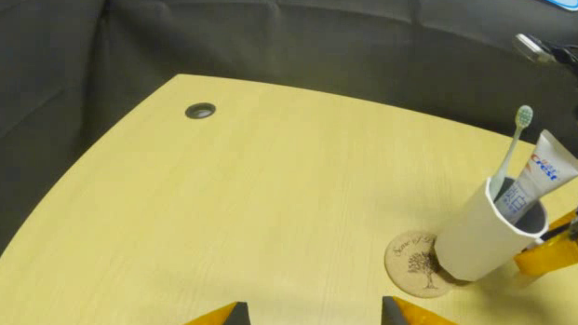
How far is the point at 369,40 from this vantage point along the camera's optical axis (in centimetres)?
63.3

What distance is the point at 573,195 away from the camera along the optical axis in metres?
0.407

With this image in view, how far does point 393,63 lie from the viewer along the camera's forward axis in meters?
0.640

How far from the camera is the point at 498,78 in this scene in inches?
21.98

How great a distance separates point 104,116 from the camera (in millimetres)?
976

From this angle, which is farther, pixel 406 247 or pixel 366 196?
pixel 366 196

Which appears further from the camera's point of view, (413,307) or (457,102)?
(457,102)

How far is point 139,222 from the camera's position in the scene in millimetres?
342

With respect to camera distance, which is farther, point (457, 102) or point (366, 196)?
point (457, 102)

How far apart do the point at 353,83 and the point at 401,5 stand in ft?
0.835

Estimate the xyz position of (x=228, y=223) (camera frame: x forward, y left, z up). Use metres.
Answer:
(0.351, 0.075, -0.084)

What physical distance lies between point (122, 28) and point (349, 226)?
1010 millimetres

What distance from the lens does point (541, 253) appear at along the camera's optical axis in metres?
0.213

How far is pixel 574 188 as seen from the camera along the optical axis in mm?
425

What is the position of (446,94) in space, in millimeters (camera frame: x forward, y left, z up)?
(630, -374, 193)

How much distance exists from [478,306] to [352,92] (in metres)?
0.602

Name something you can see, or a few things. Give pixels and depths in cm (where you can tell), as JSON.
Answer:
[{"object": "white cup", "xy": [472, 250], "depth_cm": 25.2}, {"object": "toothbrush", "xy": [521, 123]}, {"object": "toothpaste tube", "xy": [538, 174], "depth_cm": 20.6}, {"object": "round coaster", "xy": [409, 264], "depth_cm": 30.8}, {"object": "yellow wooden desktop", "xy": [245, 211], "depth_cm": 36.8}]

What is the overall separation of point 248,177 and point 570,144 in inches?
32.81
